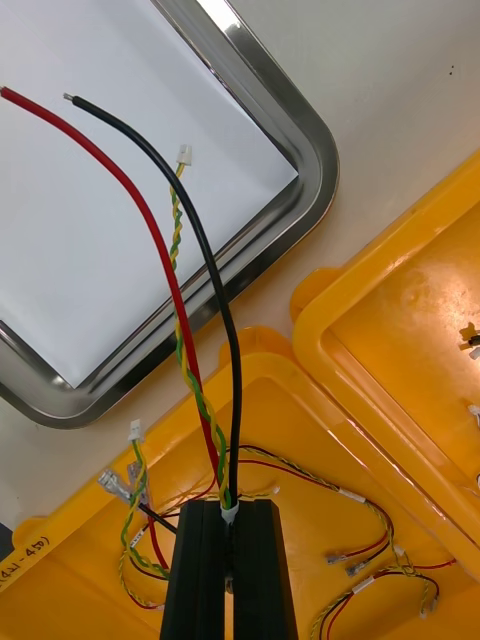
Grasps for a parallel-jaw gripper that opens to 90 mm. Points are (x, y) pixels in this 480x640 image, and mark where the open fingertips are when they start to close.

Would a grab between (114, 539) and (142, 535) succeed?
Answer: Yes

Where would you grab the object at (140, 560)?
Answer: [[112, 541], [147, 538]]

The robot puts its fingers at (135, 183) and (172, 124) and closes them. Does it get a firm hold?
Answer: Yes

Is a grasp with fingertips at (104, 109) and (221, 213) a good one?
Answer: Yes

